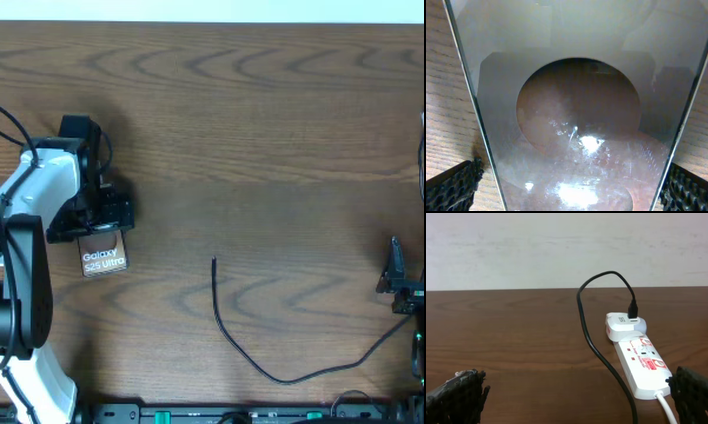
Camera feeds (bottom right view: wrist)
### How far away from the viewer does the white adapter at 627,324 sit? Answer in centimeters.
Around 33.9 cm.

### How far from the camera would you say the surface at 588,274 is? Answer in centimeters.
It's about 60.3 cm away.

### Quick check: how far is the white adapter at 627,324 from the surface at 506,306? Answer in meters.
They're about 0.330 m apart.

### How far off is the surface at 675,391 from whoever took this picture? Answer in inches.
Around 3.5 in.

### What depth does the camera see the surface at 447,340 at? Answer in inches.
It's roughly 15.8 in from the lens.

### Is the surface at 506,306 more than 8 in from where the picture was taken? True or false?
True

